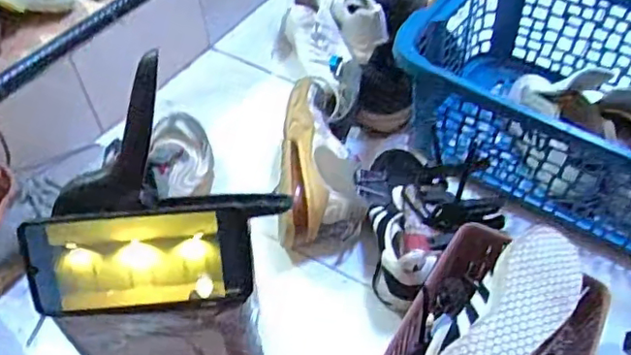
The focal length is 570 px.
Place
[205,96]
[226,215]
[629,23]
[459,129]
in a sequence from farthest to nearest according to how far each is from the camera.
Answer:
1. [205,96]
2. [629,23]
3. [459,129]
4. [226,215]

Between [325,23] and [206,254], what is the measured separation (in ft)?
2.098

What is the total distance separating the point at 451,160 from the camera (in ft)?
2.717

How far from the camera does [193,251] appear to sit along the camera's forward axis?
0.444m

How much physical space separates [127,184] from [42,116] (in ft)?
1.438

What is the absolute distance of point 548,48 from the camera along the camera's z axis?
0.983 meters

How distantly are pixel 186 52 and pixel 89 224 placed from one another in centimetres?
63.9

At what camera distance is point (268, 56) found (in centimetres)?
105.6

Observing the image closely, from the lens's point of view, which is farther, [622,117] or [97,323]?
[622,117]

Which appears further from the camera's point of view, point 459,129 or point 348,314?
point 459,129

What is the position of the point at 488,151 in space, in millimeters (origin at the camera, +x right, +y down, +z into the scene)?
(242, -34, 794)

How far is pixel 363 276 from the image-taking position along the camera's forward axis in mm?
745

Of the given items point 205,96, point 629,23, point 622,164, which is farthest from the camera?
point 205,96

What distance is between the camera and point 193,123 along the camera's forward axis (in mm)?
851

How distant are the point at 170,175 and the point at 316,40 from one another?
0.379 metres

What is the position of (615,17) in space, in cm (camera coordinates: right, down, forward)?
(47.2, -24.7, 90.4)

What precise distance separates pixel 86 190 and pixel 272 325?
0.343 m

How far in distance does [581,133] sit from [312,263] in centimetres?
38.1

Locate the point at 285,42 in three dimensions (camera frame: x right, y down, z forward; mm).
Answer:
(-53, -240, 1069)

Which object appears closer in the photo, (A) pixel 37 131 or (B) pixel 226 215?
(B) pixel 226 215

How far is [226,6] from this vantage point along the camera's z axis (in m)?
1.090

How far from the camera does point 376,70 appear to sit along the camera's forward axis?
0.911m

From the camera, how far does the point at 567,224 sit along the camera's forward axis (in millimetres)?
777
